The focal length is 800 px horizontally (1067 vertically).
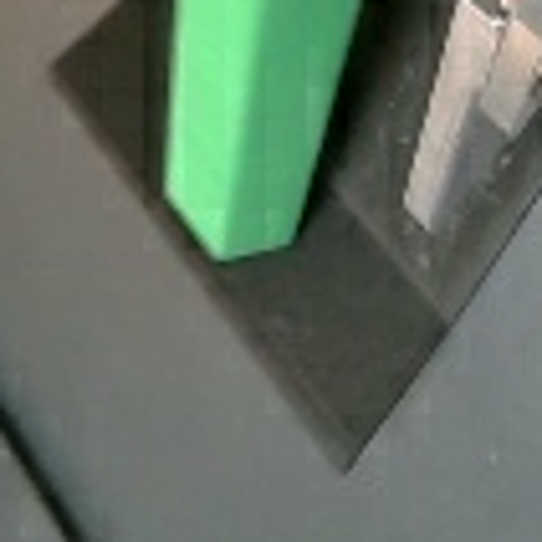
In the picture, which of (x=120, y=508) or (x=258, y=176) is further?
(x=120, y=508)

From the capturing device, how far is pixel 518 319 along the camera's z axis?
0.213 metres

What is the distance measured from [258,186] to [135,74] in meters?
0.061

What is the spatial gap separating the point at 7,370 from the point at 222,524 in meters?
0.102

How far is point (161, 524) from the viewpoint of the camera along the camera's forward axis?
0.286 metres

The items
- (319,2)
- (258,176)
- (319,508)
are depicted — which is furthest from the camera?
(319,508)

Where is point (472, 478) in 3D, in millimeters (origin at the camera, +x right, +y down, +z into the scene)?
(54, 41, 227)

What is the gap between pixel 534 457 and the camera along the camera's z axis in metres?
0.217

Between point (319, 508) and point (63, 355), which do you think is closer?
point (319, 508)

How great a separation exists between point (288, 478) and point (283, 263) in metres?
0.064

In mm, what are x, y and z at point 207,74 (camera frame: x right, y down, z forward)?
(-14, -32, 169)

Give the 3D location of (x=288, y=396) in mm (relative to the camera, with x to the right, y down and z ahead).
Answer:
(4, 23, 209)

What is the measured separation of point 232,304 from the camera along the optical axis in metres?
0.211

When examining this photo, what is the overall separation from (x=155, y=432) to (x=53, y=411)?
4.9 cm

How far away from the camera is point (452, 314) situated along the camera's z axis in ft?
0.704

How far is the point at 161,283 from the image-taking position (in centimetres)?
26.8

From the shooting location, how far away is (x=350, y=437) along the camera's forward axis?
203mm

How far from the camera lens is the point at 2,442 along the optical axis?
0.310m

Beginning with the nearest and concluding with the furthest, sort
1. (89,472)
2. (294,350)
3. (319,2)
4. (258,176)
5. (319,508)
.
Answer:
(319,2) < (258,176) < (294,350) < (319,508) < (89,472)

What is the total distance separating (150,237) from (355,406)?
93mm

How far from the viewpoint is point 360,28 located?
21.2 centimetres

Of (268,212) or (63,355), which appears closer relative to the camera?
(268,212)
